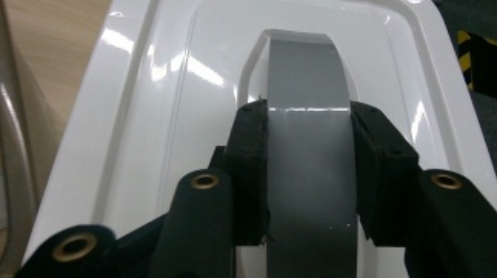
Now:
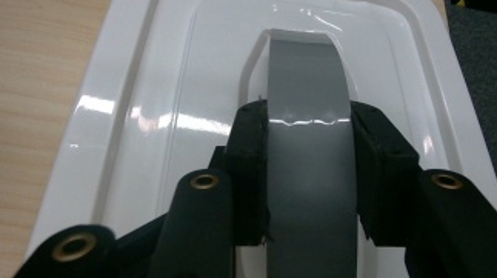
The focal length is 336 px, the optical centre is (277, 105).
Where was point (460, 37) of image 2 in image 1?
hidden
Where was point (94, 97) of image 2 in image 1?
moved
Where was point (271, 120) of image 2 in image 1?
moved
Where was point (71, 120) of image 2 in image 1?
moved
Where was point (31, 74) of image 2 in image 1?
hidden
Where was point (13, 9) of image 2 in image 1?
hidden
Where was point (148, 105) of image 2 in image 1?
moved
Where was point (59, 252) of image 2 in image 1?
on the gripper
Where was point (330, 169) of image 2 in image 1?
moved
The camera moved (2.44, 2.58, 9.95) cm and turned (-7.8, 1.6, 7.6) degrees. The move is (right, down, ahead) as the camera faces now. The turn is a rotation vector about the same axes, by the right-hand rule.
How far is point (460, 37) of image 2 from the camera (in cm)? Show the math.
Match in image 1: hidden, so can't triangulate
Depth ≈ 121.1 cm
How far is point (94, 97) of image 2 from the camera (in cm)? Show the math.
Match in image 1: it moved, so can't triangulate
Depth ≈ 17.2 cm
